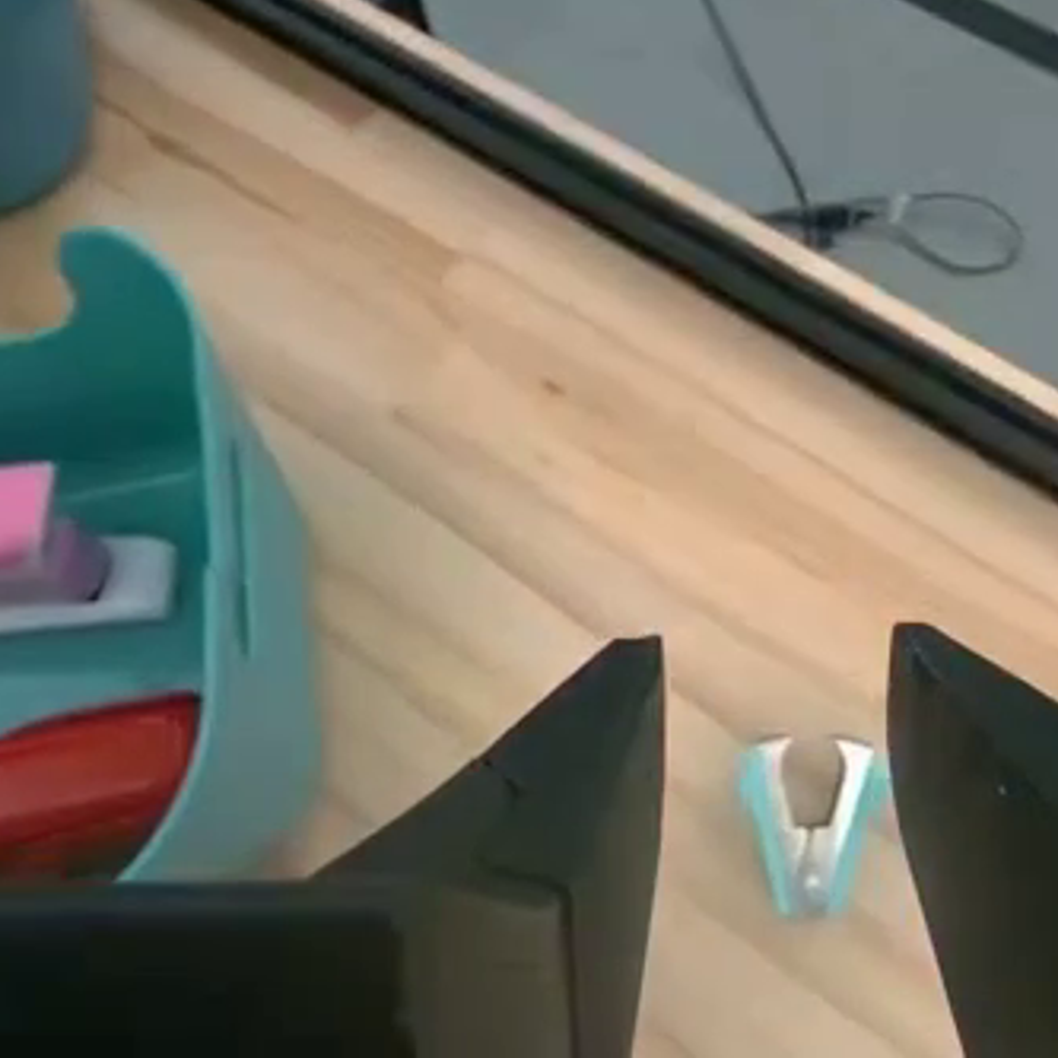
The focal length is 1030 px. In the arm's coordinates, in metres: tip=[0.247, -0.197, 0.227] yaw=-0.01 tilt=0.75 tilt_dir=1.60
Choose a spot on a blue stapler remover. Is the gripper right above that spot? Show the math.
Blue stapler remover: at (811, 846)
Spot straight below the gripper: (745, 834)
Error right in the image ≈ 0.020 m
Error up in the image ≈ -0.005 m
Image right, in the arm's axes = (cos(yaw), sin(yaw)) = (cos(-0.01), sin(-0.01)) = (1.000, -0.010)
Image up, in the arm's axes = (-sin(yaw), cos(yaw)) = (0.010, 1.000)
Move = error right × image right + error up × image up = 0.020 × (1.000, -0.010) + (-0.005) × (0.010, 1.000) = (0.020, -0.005) m
Target = tip + move = (0.247, -0.197) + (0.020, -0.005) = (0.267, -0.202) m
Length of the move = √(0.020² + (-0.005)²) = 0.021 m
Lined up (within 0.02 m)? 0.021 ≥ 0.02, so no
